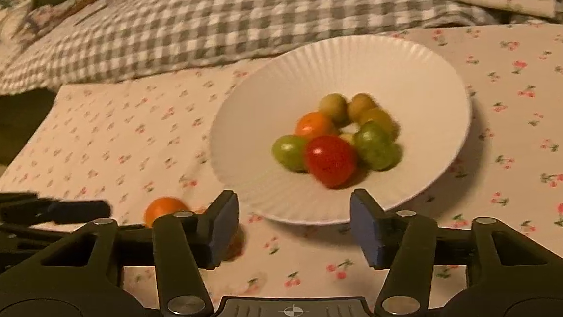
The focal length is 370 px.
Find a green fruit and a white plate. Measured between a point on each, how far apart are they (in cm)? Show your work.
Green fruit: at (289, 148), depth ≈ 27.9 cm
White plate: at (410, 81), depth ≈ 31.2 cm
Gap across the image ≈ 11.8 cm
Depth gap = 31.2 − 27.9 = 3.3 cm
Total distance = √(gap across the image² + depth gap²) = √(11.8² + 3.3²) = 12.3 cm
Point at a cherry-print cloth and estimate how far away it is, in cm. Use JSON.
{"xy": [559, 157], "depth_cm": 21.9}
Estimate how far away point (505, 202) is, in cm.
21.9
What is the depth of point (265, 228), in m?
0.268
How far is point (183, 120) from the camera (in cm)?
40.6
